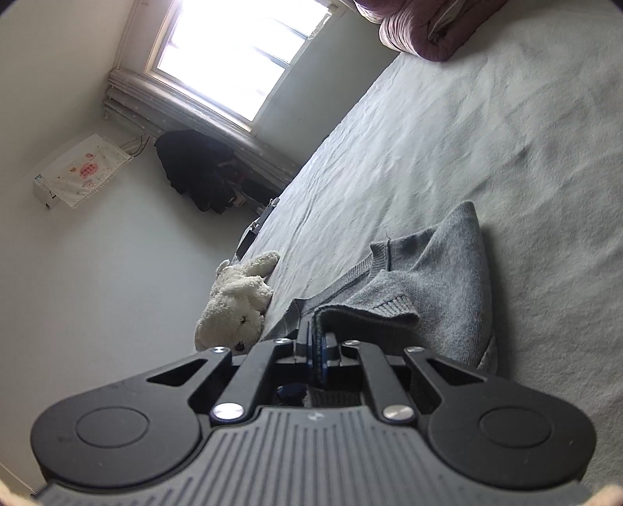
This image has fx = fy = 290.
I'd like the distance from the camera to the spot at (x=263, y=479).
0.040 m

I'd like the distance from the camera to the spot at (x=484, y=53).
0.282 m

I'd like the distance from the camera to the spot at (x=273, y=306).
0.511 m

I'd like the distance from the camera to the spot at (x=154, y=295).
1.740 m

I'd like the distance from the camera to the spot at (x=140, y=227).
1.910 m

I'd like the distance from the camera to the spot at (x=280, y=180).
2.421 m

